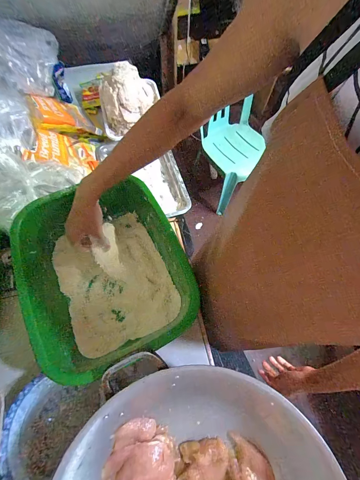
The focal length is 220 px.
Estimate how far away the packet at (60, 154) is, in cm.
71.7
